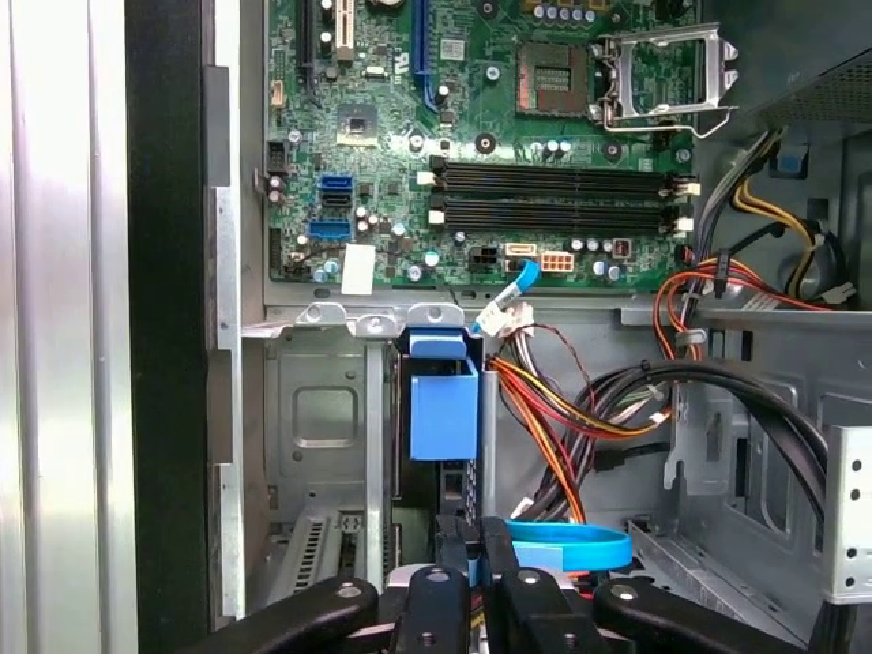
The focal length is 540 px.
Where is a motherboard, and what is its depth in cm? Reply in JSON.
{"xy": [438, 136], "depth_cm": 30.4}
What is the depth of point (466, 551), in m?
0.14
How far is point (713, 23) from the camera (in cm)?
29.3
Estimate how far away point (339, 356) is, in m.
0.32
